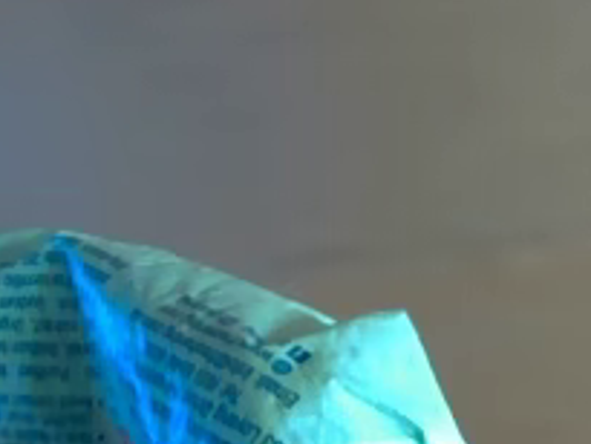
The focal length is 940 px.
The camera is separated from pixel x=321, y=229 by 21.1 cm.
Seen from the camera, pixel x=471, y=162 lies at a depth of 20.3 cm.
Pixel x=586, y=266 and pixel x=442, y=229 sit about 3.2 cm from each other.
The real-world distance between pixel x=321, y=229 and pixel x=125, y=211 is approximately 4.5 cm.
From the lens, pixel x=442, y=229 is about 20.8 cm away.
